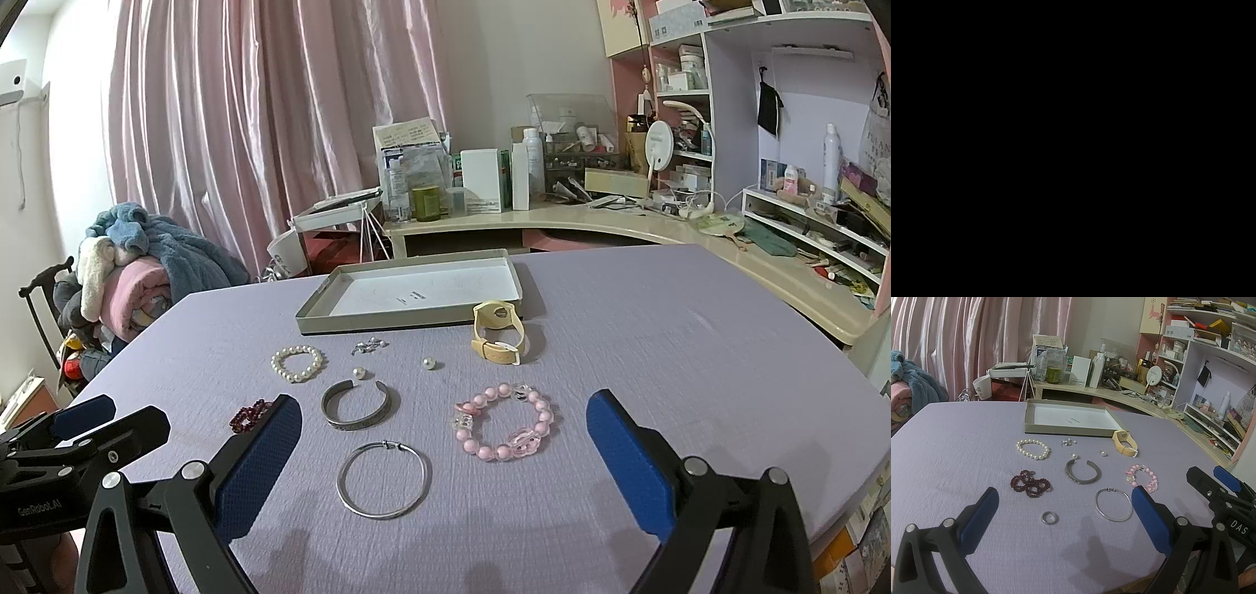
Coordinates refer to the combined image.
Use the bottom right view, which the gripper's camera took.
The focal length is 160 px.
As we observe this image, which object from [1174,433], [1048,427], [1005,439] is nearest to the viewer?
[1005,439]

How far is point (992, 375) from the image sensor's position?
0.69 metres

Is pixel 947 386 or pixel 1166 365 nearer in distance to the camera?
pixel 947 386

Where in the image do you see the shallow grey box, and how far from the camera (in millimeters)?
[1040,430], 398 millimeters

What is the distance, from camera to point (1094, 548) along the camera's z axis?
7.50 inches

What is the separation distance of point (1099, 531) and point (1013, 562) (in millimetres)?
132

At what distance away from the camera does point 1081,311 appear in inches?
36.63

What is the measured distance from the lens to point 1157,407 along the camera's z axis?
99.4 cm

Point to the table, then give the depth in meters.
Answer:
[936, 456], 0.256 meters

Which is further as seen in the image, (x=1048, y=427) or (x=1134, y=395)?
(x=1134, y=395)

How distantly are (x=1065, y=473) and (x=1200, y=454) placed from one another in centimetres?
59.2

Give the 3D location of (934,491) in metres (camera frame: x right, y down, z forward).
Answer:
(-0.243, 0.082, 0.192)

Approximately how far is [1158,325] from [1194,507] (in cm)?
136.1

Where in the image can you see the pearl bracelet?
(1032, 449)

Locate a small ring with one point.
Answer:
(1049, 518)

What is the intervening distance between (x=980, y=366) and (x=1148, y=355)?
4.765 ft

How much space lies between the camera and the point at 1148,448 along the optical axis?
17.78 inches

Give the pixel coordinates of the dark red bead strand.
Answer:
[1030, 483]

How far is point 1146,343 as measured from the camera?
1.19 metres

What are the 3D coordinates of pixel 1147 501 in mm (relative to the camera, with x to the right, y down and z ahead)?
(47, 35, 90)

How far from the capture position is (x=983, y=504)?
0.265 feet

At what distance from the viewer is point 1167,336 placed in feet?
2.90
